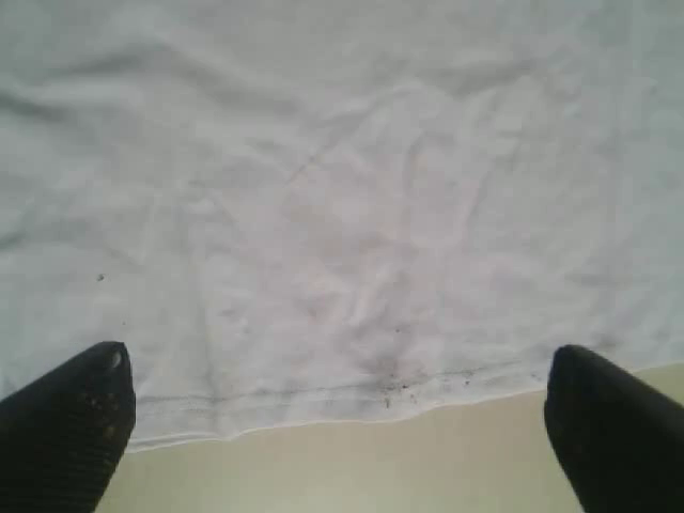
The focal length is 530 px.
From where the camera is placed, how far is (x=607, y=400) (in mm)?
97

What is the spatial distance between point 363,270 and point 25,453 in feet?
0.666

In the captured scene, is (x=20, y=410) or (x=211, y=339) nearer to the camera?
(x=20, y=410)

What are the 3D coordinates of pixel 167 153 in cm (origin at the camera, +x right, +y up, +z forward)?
(-8.1, 3.9, 24.8)

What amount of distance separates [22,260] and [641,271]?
32.2 cm

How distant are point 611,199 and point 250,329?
205mm

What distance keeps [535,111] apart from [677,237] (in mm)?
114

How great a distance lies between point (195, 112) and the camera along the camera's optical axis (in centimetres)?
24.5

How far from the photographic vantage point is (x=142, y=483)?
0.282m

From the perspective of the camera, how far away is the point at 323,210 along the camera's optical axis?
0.868 ft

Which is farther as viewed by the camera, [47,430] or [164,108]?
[164,108]

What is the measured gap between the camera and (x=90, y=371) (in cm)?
10.0

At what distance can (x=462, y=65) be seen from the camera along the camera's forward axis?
0.260 meters

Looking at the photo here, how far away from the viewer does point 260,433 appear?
0.285 meters

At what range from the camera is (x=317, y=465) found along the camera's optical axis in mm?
294

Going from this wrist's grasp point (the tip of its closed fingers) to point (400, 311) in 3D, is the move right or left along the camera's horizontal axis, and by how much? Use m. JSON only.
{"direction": "right", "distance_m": 0.031}

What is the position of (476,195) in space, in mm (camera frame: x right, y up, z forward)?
(71, 22, 275)

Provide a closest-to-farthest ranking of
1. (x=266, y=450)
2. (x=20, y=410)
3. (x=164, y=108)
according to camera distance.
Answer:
(x=20, y=410) → (x=164, y=108) → (x=266, y=450)

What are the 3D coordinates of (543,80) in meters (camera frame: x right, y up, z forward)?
(0.102, 0.079, 0.267)

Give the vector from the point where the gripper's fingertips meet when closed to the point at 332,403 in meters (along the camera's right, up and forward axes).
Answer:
(-0.006, -0.057, 0.167)

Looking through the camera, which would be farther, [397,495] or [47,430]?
[397,495]

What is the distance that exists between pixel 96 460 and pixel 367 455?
218 mm

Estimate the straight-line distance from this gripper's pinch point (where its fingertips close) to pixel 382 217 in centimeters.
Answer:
15.7

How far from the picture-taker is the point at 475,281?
11.22 inches

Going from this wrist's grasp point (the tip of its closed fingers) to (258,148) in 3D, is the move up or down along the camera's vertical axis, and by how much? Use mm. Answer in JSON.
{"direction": "up", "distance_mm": 77}

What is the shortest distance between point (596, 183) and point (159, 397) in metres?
0.255

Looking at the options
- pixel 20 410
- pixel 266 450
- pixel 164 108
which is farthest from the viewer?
pixel 266 450
